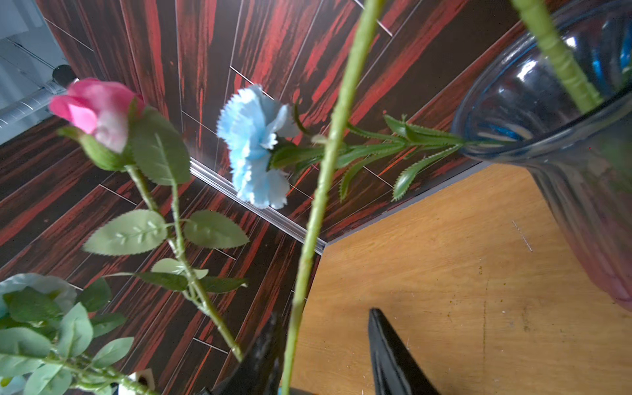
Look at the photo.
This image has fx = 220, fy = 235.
**Question:** Give me the range from the camera to the pink bloom at pixel (95, 103). Roughly is fine.
**Answer:** Close to 14 centimetres.

**Question:** how much to nudge the hand left or right for the pink bloom at pixel (95, 103)
Roughly is fine.
**Answer:** Roughly 15 centimetres to the left.

**Question:** As viewed from the wrist camera, by how much is the pink bloom at pixel (95, 103) above or below the gripper's line? Roughly is fine.
**Answer:** 7 centimetres up in the wrist view.

